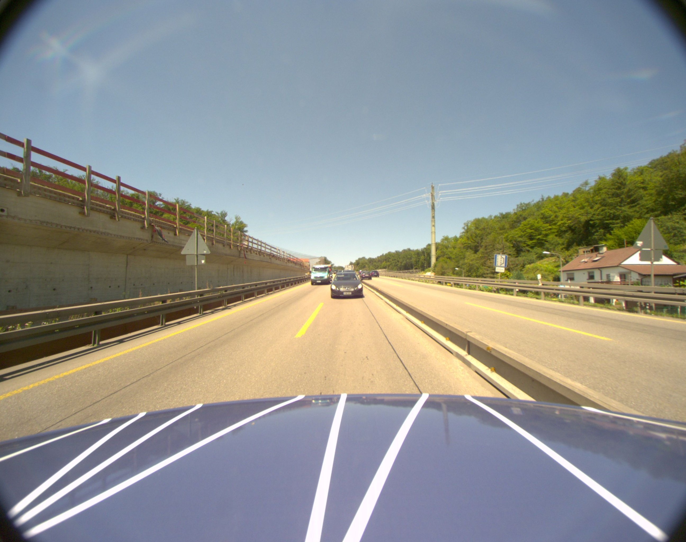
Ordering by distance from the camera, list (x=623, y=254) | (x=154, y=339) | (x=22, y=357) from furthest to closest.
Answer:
(x=623, y=254)
(x=154, y=339)
(x=22, y=357)

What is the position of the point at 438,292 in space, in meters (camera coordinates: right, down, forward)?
(6.54, 1.33, 16.70)

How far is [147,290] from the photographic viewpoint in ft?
40.7

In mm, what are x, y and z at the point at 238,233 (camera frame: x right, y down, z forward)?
(-9015, -3430, 20536)

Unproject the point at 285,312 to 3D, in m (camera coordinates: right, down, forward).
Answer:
(-2.42, 1.60, 9.95)

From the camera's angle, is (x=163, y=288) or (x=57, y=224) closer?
(x=57, y=224)

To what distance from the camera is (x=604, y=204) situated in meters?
50.8

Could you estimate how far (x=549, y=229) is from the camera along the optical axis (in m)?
79.4

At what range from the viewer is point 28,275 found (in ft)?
25.3

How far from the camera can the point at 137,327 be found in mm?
7450

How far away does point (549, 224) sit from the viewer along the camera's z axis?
253ft

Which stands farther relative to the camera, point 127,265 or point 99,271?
point 127,265

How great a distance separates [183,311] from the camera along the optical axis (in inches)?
313

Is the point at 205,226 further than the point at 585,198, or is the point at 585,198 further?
the point at 585,198

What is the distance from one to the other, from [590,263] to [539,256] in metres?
44.6

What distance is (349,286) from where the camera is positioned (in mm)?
13370

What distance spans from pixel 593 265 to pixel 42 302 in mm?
56674

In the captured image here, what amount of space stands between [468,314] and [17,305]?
14.7 m

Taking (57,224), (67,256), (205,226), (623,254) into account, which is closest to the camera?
(57,224)

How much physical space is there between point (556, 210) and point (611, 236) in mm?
44036

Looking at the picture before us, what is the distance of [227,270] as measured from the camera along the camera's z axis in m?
21.1

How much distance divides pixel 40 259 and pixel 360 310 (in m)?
11.2

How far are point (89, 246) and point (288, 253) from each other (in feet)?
106
